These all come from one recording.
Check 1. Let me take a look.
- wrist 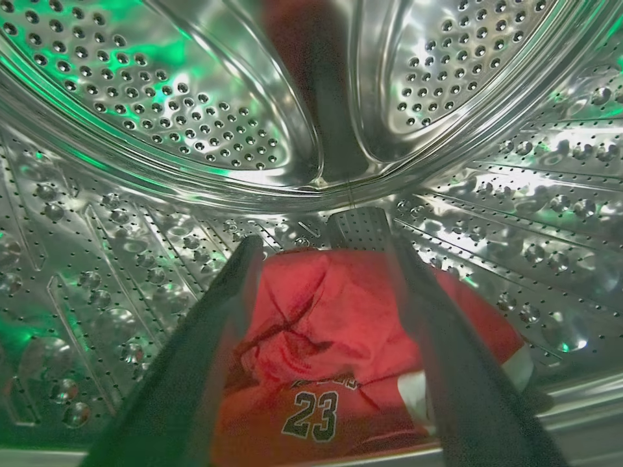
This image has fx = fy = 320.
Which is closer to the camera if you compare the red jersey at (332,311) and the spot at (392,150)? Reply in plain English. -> Between the red jersey at (332,311) and the spot at (392,150), the lens is nearest to the red jersey at (332,311).
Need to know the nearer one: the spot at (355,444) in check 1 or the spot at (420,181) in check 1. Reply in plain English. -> Between the spot at (355,444) in check 1 and the spot at (420,181) in check 1, the one that comes first in depth is the spot at (355,444) in check 1.
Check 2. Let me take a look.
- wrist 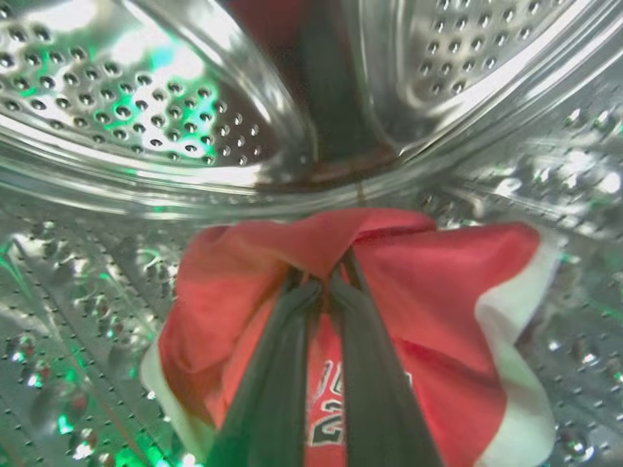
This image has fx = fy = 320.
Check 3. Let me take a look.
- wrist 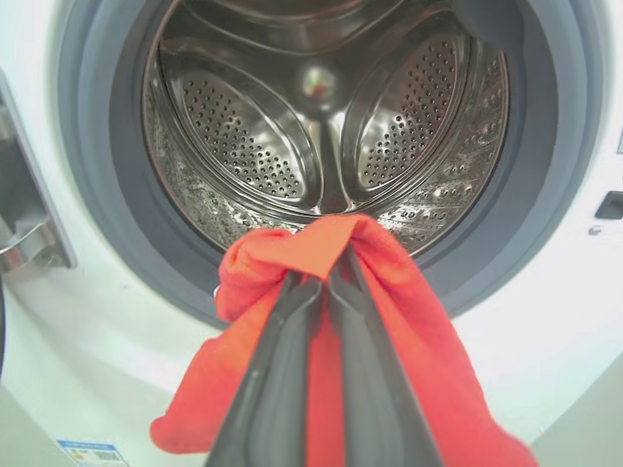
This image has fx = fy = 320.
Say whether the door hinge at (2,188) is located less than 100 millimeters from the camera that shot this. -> No.
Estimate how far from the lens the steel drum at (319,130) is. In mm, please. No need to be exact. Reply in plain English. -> Relative to the camera, the steel drum at (319,130) sits at a depth of 575 millimeters.
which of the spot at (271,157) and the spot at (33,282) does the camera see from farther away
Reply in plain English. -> Of the spot at (271,157) and the spot at (33,282), the one with the larger depth is the spot at (271,157).
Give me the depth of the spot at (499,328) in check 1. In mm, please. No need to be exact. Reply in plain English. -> The distance between the lens and the spot at (499,328) in check 1 is 209 millimeters.
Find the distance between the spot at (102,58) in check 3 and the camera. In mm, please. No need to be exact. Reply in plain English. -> From the lens, the spot at (102,58) in check 3 is about 171 millimeters away.
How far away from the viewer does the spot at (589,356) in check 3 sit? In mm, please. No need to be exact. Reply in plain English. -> Seen from the camera, the spot at (589,356) in check 3 lies at a depth of 296 millimeters.
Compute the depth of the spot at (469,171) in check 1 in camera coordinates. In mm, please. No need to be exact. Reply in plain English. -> From the look of it, the spot at (469,171) in check 1 is 338 millimeters from the camera.
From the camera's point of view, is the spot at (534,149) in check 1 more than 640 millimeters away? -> No.
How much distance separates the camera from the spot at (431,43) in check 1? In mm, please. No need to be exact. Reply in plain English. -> The spot at (431,43) in check 1 appears at a camera distance of 278 millimeters.
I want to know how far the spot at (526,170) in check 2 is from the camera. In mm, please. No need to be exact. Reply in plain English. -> The range from the camera to the spot at (526,170) in check 2 is 228 millimeters.
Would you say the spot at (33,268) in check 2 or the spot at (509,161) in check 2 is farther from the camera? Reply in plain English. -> As for the spot at (33,268) in check 2 and the spot at (509,161) in check 2, the farther away is the spot at (509,161) in check 2.
